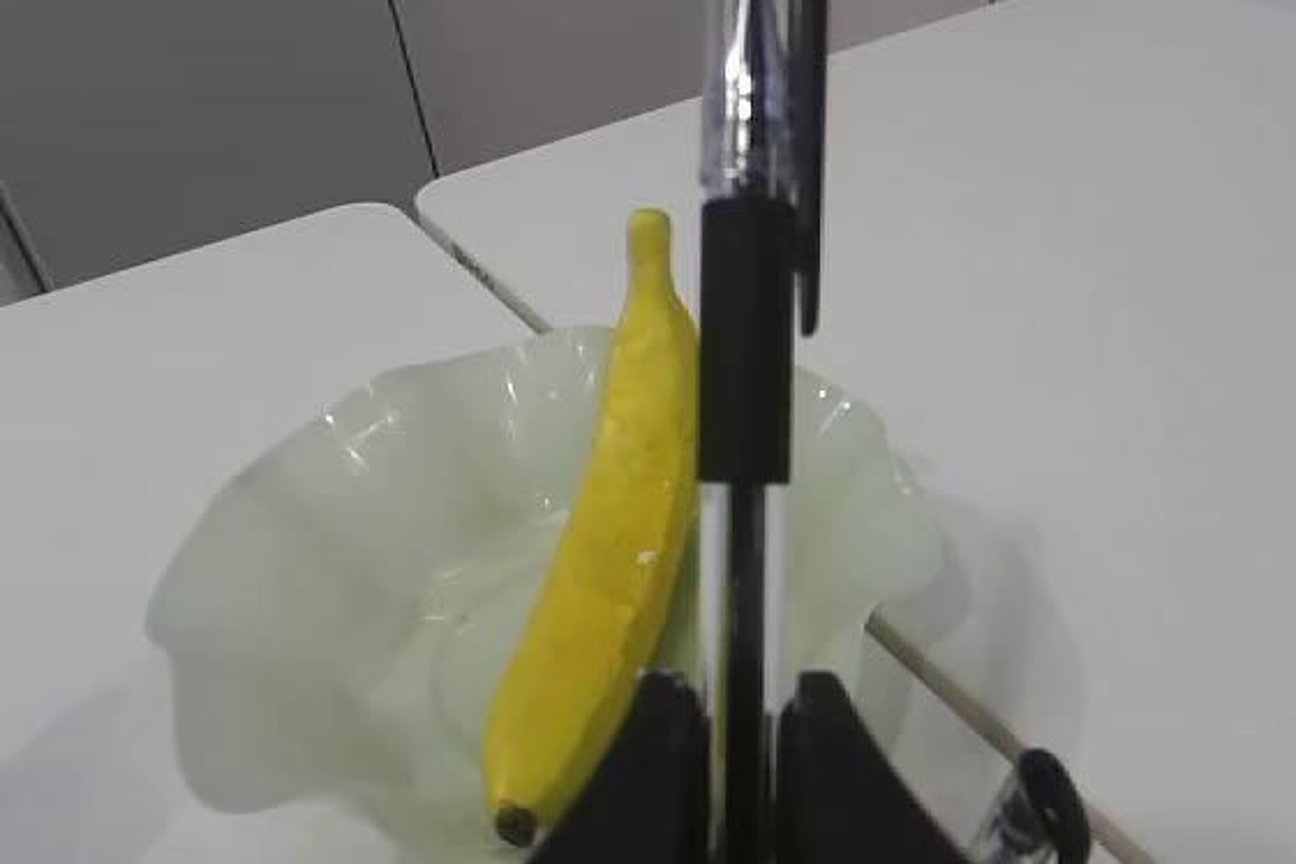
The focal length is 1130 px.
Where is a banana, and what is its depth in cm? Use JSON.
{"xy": [567, 687], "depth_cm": 30.9}
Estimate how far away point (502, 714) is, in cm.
30.3
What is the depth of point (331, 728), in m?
0.336
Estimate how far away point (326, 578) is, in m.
0.372
